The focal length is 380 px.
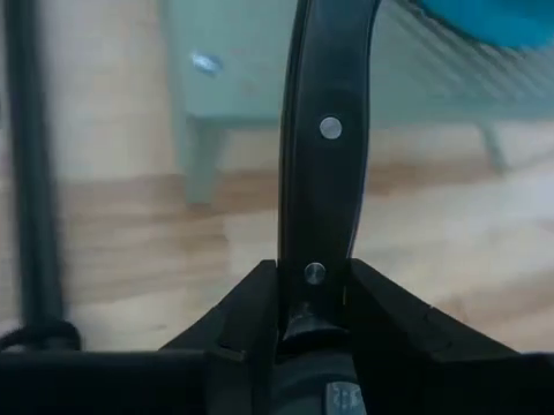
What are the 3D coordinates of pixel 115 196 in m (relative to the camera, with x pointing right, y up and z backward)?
(-0.106, 0.007, -0.248)

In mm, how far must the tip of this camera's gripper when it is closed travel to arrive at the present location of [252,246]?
160

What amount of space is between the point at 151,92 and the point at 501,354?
0.891ft

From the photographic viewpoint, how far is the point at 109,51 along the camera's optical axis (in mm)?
271

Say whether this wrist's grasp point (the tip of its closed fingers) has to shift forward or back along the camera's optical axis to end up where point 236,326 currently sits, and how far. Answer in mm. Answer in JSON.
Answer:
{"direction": "back", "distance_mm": 44}

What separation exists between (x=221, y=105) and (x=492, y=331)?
288 millimetres

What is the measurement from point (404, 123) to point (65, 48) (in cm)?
27.4

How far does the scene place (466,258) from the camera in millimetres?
317

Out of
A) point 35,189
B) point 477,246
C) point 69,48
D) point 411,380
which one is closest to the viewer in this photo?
point 411,380

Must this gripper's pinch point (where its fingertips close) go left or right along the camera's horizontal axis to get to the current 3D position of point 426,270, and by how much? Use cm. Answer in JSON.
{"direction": "right", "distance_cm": 11.1}

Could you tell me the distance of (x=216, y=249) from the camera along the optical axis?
25.8 cm

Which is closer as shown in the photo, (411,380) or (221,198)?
(411,380)

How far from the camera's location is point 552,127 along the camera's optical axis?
0.391m

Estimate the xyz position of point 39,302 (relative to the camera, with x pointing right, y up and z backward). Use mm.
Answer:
(-132, -53, -207)

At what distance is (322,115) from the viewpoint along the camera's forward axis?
0.092 metres

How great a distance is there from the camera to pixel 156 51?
281mm

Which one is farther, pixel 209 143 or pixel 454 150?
pixel 454 150

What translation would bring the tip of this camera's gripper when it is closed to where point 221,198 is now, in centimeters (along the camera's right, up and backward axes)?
(-5.1, 2.6, -15.9)

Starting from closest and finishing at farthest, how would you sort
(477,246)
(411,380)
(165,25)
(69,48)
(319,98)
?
(411,380) < (319,98) < (69,48) < (165,25) < (477,246)

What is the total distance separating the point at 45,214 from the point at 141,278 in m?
0.068

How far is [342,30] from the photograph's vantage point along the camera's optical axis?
0.090 metres

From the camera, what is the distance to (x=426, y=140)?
0.336 meters

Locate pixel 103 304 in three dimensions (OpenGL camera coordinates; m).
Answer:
(-0.107, -0.060, -0.230)

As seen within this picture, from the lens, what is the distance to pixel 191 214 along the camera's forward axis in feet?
0.850

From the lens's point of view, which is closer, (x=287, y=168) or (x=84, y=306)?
(x=287, y=168)

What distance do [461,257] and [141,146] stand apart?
0.271m

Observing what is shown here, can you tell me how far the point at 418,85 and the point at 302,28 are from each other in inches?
11.71
